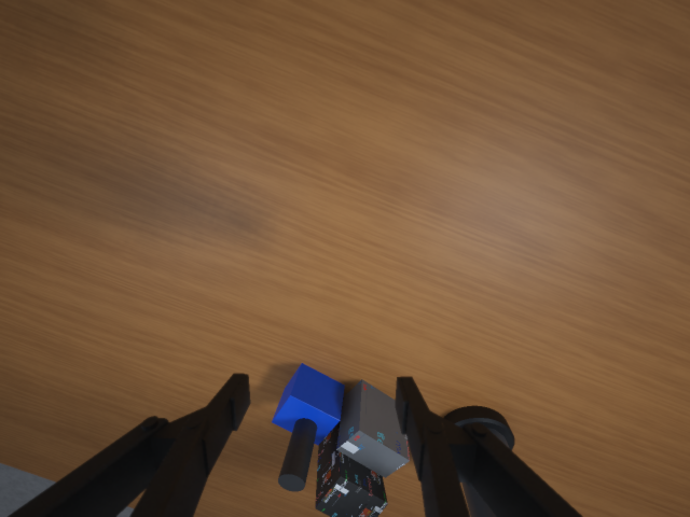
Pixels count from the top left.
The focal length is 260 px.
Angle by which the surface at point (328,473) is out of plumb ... 0 deg
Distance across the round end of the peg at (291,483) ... 2.8 centimetres
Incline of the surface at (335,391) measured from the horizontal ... 90 deg
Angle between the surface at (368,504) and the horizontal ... 16 deg
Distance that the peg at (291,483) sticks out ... 5.8 centimetres
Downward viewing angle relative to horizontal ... 68 deg
